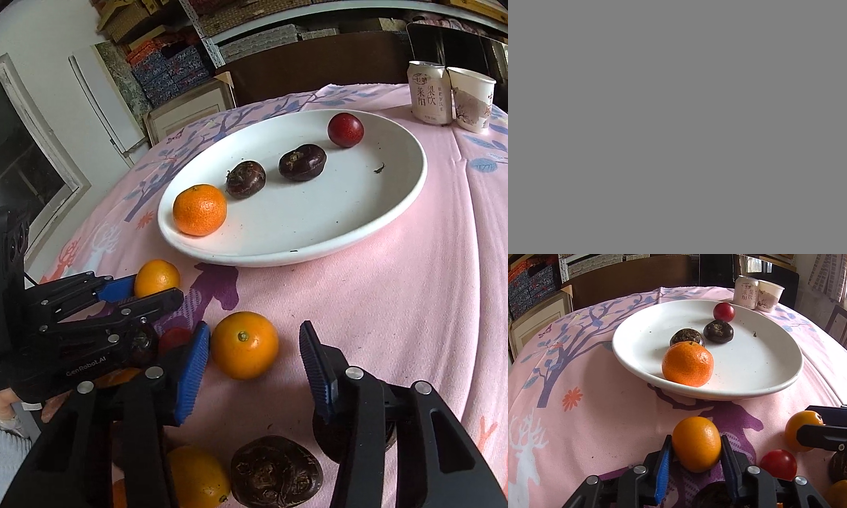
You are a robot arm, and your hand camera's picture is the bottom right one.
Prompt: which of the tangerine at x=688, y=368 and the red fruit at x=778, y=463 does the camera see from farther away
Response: I think the tangerine.

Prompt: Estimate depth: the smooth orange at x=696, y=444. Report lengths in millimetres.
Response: Depth: 96mm.

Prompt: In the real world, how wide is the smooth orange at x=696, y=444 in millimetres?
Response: About 32mm, judging by the image.

